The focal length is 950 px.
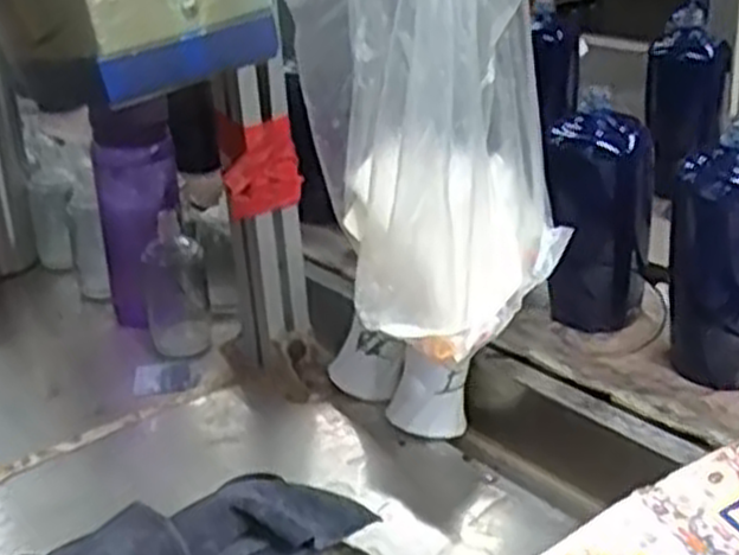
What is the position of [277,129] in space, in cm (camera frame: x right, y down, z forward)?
(-6.9, -11.0, 71.4)

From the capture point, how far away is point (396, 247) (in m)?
0.455

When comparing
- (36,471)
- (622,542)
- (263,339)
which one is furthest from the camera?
(263,339)

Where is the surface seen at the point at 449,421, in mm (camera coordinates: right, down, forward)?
(59, 107, 704)

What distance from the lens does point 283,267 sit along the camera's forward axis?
750 mm

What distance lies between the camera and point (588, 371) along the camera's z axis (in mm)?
707

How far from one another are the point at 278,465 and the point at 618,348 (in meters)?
0.280

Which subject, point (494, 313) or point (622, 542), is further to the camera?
point (494, 313)

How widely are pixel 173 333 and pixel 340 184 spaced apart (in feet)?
1.252

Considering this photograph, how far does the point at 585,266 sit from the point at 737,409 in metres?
0.170

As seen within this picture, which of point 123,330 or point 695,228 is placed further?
point 123,330

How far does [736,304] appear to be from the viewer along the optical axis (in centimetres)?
68.3

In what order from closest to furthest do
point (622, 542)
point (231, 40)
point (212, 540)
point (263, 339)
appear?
point (622, 542)
point (212, 540)
point (231, 40)
point (263, 339)

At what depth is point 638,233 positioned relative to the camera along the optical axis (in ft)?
2.503

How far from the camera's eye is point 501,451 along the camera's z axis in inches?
28.43

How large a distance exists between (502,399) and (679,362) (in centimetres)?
13.5

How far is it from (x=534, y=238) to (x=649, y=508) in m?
0.172

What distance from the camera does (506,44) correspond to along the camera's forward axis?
52.0 cm

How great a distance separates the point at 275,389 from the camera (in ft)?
2.519

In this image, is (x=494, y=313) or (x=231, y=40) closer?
(x=494, y=313)

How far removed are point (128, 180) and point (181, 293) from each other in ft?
0.357

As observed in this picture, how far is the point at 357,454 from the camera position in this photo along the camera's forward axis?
0.690 m

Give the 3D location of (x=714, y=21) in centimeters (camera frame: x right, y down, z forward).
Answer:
(41.0, -30.3, 112.5)
